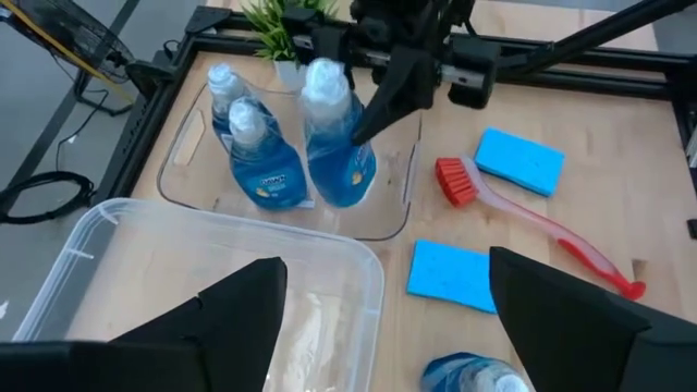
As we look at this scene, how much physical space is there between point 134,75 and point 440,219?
0.49 metres

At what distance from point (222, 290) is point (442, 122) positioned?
0.47 metres

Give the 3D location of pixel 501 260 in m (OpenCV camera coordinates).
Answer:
(0.042, 0.017, 0.098)

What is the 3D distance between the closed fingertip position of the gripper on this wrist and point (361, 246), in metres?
0.16

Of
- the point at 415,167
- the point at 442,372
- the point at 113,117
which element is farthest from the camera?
the point at 113,117

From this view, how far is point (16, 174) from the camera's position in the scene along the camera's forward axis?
147.7 cm

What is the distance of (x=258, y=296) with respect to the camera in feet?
0.27

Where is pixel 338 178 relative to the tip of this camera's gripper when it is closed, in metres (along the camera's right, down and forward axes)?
(-0.021, -0.037, 0.174)

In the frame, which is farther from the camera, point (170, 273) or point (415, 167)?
point (415, 167)

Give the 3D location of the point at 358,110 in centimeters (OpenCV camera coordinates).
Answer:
(0.6, -6.6, 26.0)

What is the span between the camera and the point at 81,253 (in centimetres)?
28.4

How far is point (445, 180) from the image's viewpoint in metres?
0.43

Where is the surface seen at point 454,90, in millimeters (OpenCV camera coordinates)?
(82, -86, 278)

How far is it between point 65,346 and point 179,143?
520mm

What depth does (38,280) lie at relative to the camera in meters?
1.27

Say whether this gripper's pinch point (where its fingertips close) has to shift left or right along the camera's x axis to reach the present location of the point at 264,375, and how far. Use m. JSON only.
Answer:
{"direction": "left", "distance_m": 0.032}

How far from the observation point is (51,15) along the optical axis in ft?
3.66

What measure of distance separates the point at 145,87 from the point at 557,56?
60.1cm

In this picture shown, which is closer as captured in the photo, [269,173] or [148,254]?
[269,173]

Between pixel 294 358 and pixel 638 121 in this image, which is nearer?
pixel 294 358

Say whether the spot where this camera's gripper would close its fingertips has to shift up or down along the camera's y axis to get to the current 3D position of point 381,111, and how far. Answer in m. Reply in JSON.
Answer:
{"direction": "up", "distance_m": 0.084}

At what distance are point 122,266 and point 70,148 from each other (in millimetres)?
1484

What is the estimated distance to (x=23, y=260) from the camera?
130.8 centimetres

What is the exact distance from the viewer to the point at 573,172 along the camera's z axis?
0.46 meters

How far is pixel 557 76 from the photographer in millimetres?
511

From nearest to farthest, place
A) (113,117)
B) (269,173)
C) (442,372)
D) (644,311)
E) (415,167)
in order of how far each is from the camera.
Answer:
(644,311), (442,372), (269,173), (415,167), (113,117)

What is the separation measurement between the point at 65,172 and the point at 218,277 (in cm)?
138.9
